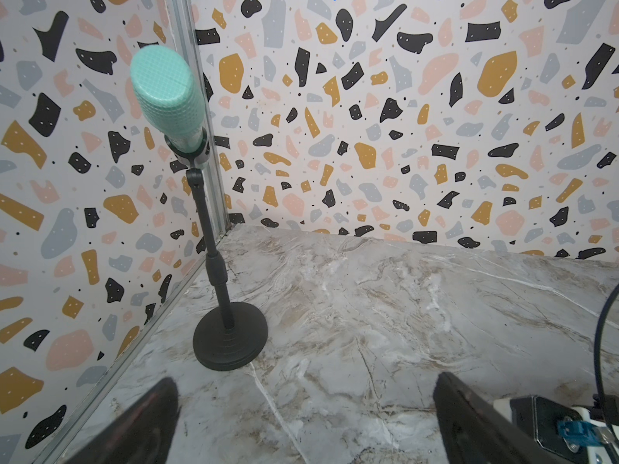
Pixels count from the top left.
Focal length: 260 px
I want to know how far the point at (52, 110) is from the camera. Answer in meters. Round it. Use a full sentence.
In camera coordinates, the point at (52, 110) has a depth of 0.32 meters.
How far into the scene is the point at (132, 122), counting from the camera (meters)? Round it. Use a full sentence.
Measured from the camera, the point at (132, 122) is 0.44 meters away.
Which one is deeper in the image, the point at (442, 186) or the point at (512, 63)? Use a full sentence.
Of the point at (512, 63) and the point at (442, 186), the camera is farther from the point at (442, 186).
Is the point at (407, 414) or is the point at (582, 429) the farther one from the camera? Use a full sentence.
Of the point at (407, 414) and the point at (582, 429), the more remote from the camera is the point at (407, 414).
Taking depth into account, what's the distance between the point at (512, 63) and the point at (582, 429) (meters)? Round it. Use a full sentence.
Going straight from the point at (512, 63) to the point at (582, 429) covers 0.52 meters.
